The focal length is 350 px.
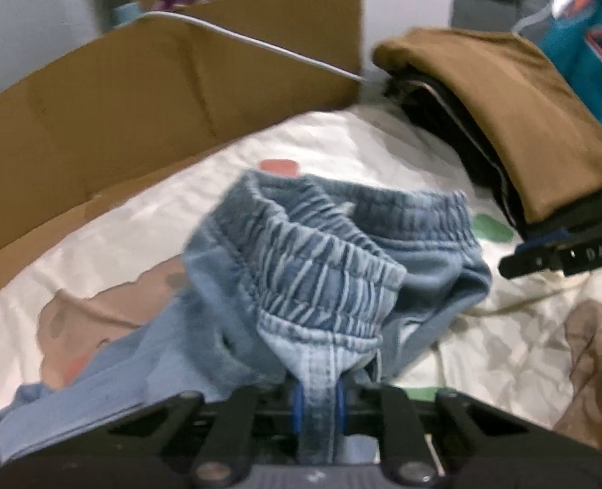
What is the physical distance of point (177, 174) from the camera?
17.72 inches

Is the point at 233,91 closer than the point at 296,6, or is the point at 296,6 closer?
the point at 296,6

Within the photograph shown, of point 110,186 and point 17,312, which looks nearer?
point 17,312

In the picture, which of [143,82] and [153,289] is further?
[143,82]

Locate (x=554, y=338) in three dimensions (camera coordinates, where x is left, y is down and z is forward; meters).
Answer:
(-0.228, 0.078, 0.244)

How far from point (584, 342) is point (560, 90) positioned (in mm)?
384

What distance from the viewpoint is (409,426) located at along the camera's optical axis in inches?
2.84

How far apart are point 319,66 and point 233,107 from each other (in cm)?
13.6

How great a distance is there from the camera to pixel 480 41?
1.349 feet

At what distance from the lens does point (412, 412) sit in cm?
8.0

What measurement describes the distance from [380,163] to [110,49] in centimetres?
37.3

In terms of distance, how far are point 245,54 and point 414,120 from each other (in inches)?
9.79

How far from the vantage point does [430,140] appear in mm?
429

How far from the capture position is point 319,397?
11.9cm

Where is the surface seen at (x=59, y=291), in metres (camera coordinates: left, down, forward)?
(0.266, 0.043, 0.313)

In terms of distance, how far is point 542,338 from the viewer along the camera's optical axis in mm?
249

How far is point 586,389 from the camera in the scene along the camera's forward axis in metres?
0.201
